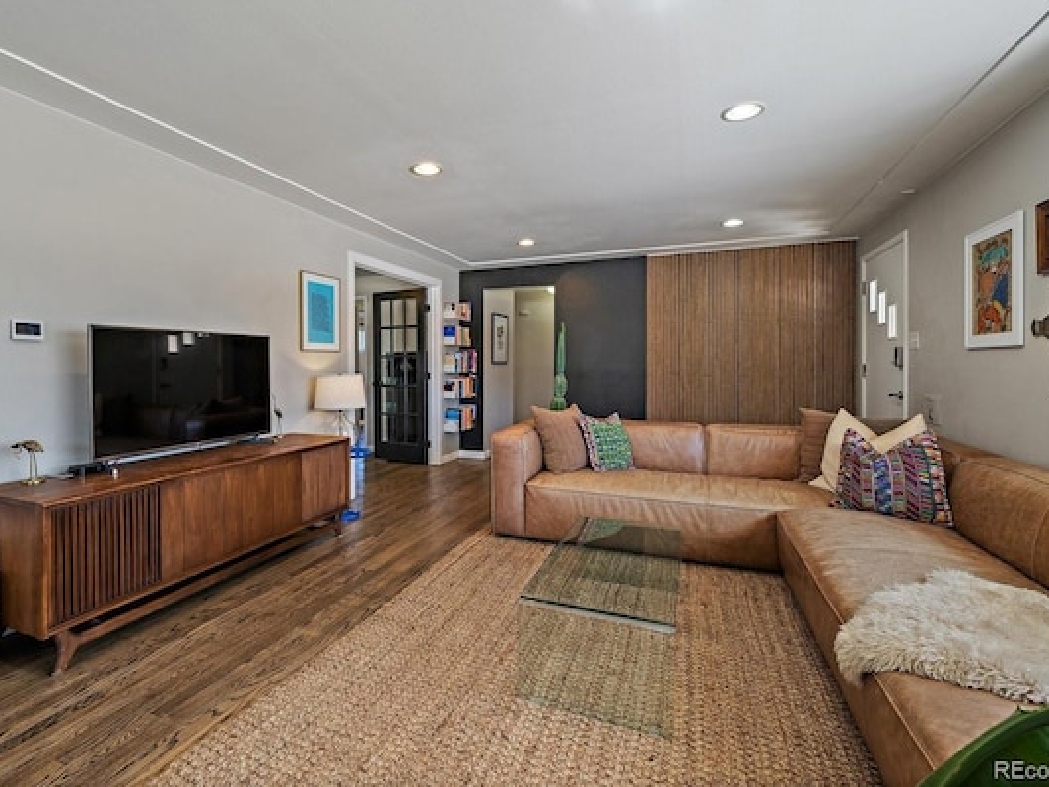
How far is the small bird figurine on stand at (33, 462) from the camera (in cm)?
213.1
